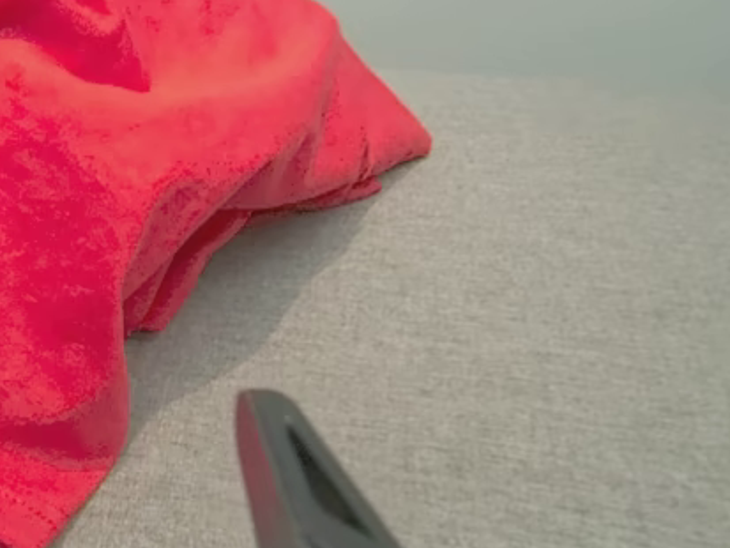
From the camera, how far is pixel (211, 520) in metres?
approx. 0.213 m
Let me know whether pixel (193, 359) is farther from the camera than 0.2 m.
yes
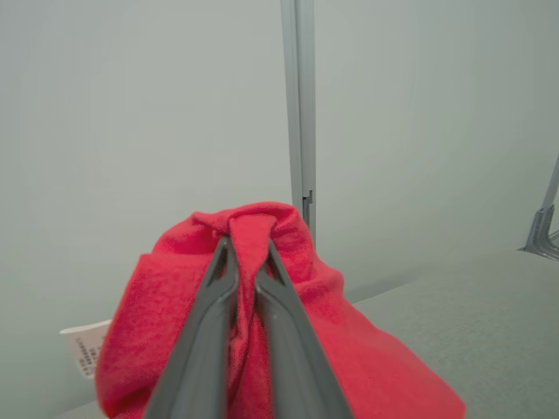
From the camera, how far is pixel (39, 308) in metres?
approx. 0.404 m
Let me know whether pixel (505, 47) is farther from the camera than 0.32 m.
yes
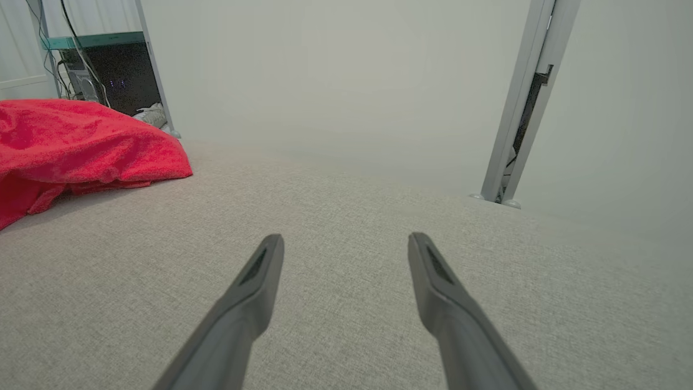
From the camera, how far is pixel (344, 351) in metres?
approx. 0.183 m
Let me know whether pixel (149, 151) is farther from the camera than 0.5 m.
no
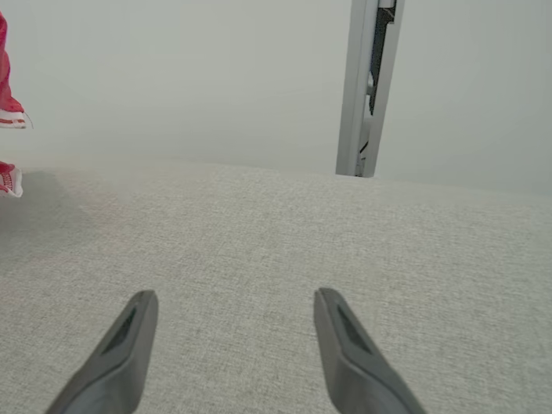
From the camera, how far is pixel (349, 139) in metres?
approx. 0.516 m
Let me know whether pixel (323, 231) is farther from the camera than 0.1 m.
yes
